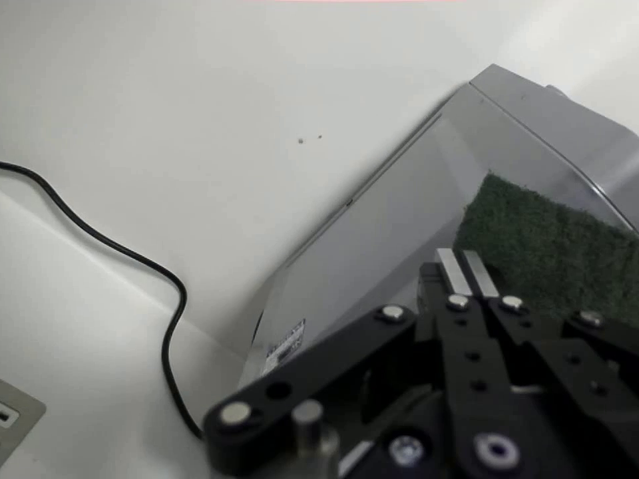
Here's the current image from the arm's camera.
What depth would a depth sensor at the camera report for the spot at <178, 90>? Use centimeters. Reply in plain English. -> The spot at <178, 90> sits about 41.9 cm away.
how far apart the spot at <530, 127> and the spot at <492, 167>
Use centimeters. Reply in plain English. -> I'd say 2.8 cm.
Less than 18 cm from the camera: is that where the spot at <40, 420> is? (Y/N) -> N
Which is nearer to us in this shot, the spot at <530, 127> or the spot at <453, 332>? Reply in plain English. -> The spot at <453, 332> is closest.
what is distance between the spot at <618, 344> and the spot at <178, 90>
Use centimeters. Reply in plain English. -> I get 40.3 cm.
